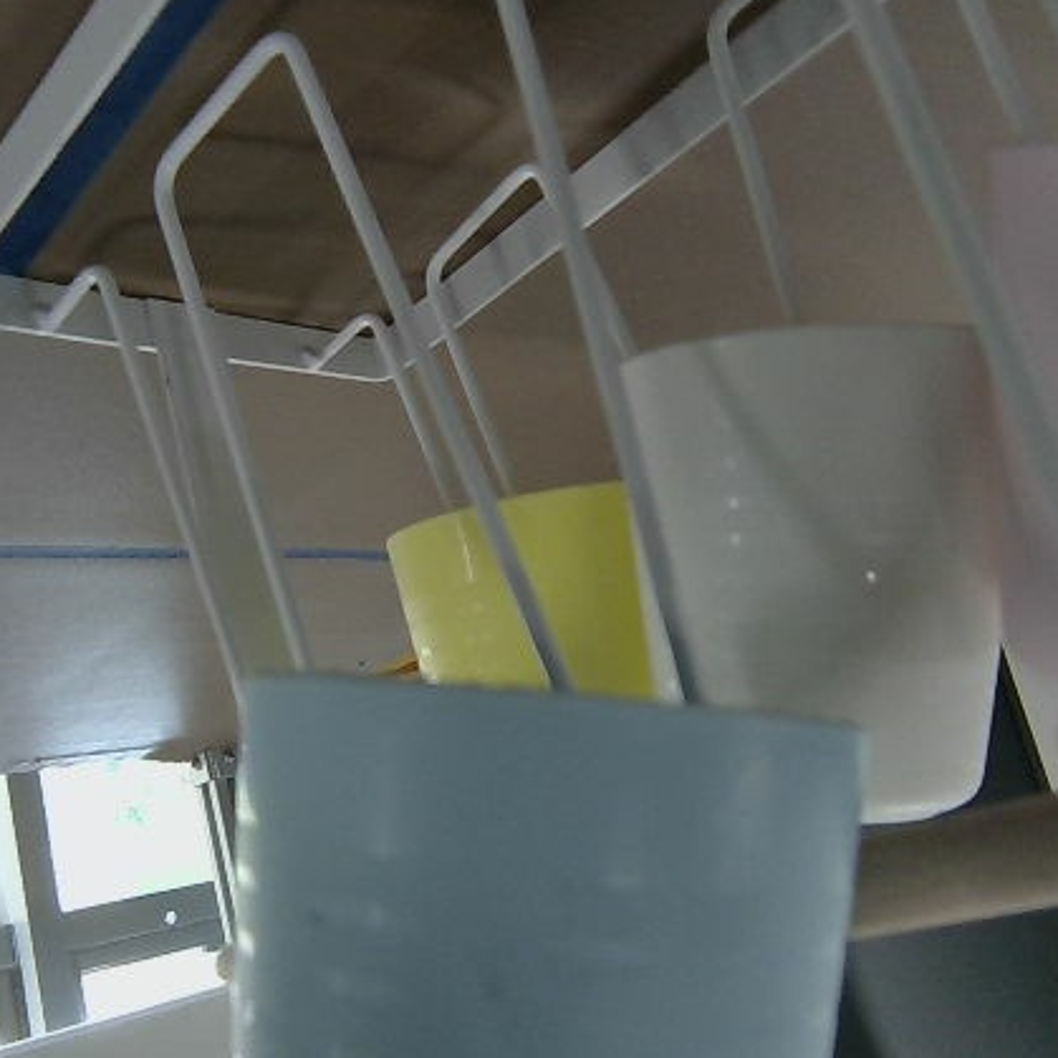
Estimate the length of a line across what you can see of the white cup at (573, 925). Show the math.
True size ≈ 5.4 cm
Edges: (239, 919), (845, 930)
Apparent size = √((845 − 239)² + (930 − 919)²) = 606 px
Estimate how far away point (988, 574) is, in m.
0.189
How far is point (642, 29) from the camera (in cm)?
23.8
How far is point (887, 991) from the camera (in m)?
0.635
